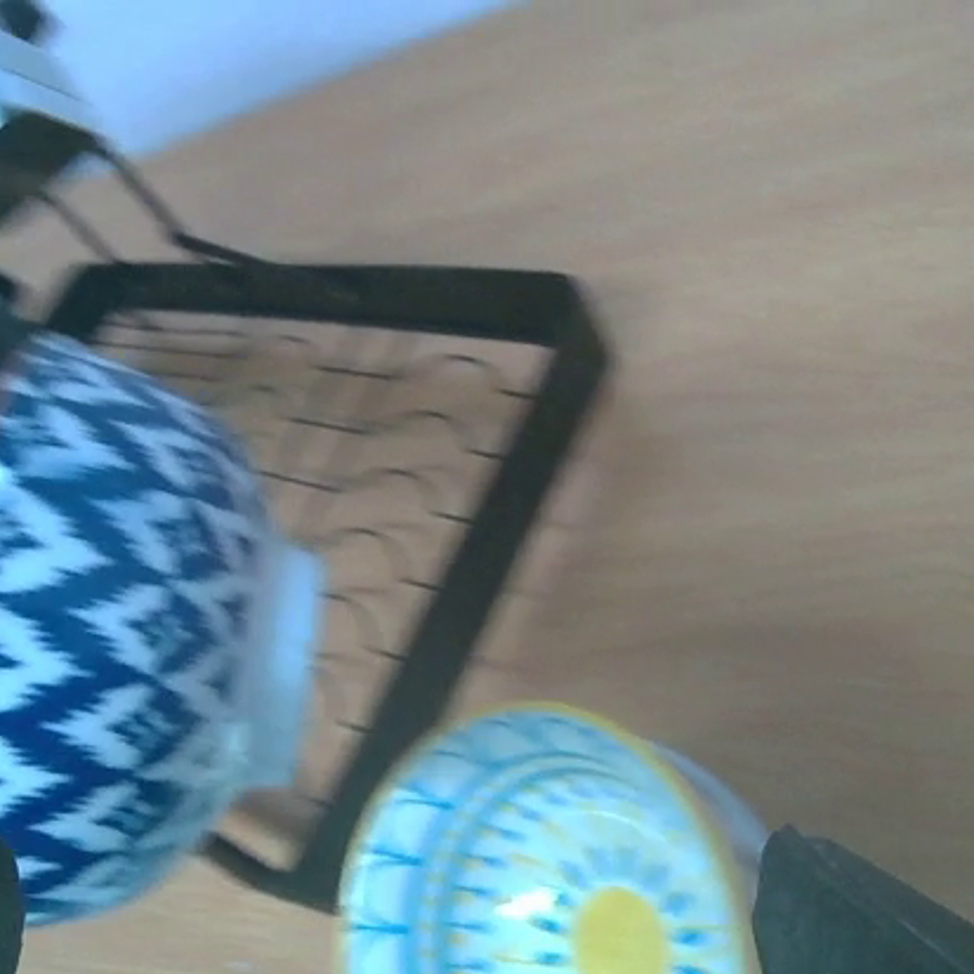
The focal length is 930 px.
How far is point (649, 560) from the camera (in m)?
0.396
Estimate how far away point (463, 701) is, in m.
0.409
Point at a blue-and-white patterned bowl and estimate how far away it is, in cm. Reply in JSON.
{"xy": [119, 623], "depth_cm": 13.9}
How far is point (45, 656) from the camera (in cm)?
13.3
